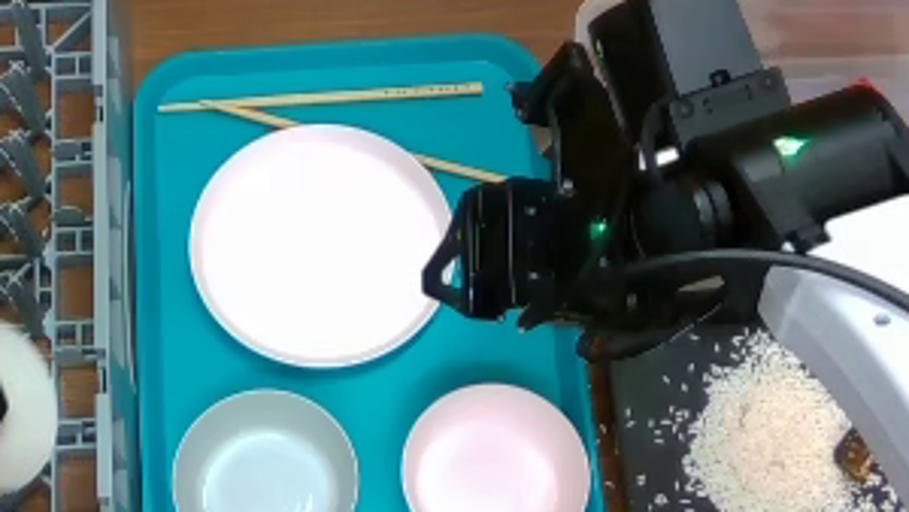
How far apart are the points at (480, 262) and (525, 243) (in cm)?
2.5
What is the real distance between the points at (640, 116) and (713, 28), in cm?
4.8
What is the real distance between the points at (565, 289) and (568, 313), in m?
0.01
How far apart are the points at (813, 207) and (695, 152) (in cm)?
5.6
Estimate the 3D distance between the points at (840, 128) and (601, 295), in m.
0.16
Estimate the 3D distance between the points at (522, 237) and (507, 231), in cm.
0.8
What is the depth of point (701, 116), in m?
0.57
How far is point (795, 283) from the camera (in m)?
0.50
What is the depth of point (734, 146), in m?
0.52
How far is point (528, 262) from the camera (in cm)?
66.3
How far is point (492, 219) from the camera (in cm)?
68.3
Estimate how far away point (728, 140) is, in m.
0.52
